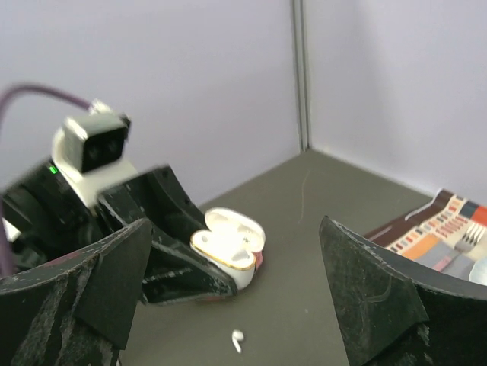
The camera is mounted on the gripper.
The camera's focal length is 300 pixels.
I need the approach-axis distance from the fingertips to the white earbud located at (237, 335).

Roughly 3.9 cm ahead of the tips.

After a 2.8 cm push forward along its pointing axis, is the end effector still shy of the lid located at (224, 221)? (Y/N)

Y

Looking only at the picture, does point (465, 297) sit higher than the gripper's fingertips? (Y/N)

N.

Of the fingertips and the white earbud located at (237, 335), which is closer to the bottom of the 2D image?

The white earbud located at (237, 335) is closer to the bottom edge than the fingertips.

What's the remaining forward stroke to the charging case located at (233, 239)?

Around 3.4 cm to go.

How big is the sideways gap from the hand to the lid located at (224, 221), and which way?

Maybe 1.1 cm to the left.

